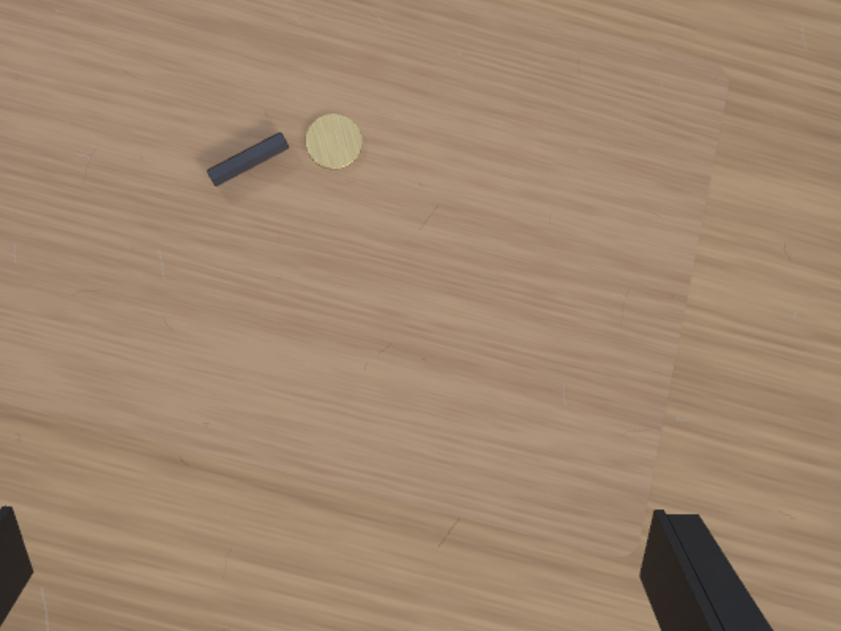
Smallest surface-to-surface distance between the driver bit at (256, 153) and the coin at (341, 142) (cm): 0.7
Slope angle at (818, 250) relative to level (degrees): 0
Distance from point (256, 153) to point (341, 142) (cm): 3.6
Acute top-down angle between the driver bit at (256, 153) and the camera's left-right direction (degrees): 30
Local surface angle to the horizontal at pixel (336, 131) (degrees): 0
